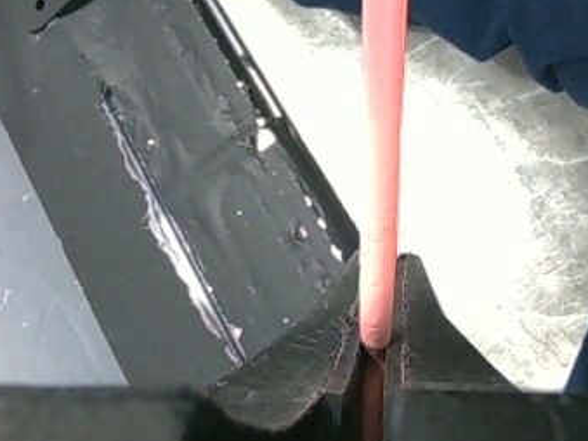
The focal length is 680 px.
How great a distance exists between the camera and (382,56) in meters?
0.08

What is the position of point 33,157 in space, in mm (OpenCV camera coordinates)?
(-124, -31, 353)

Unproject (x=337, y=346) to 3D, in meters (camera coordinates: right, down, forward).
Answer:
(0.006, 0.017, 0.093)

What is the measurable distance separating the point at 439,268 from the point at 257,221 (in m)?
0.08

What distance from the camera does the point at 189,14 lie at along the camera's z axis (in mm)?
314

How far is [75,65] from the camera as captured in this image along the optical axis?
1.126 feet

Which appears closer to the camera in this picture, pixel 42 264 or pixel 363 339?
pixel 363 339

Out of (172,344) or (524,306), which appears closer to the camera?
(524,306)

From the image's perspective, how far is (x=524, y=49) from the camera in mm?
180

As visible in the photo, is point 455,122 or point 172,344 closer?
point 455,122

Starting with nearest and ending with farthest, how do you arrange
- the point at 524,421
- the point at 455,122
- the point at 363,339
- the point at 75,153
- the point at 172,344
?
the point at 524,421, the point at 363,339, the point at 455,122, the point at 172,344, the point at 75,153

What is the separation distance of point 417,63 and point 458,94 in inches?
0.86

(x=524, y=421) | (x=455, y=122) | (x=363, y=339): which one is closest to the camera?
(x=524, y=421)

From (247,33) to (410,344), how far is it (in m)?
0.23

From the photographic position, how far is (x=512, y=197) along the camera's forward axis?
0.24 meters

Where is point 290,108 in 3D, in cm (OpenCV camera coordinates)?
(-0.1, -4.7, 28.8)

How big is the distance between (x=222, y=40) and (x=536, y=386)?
0.19 meters

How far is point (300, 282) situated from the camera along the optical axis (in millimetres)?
281

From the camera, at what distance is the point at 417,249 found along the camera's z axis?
0.26 meters

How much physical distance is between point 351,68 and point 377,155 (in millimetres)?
202

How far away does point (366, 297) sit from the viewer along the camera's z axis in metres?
0.10

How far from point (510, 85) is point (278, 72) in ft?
0.33

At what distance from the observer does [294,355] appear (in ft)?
0.30
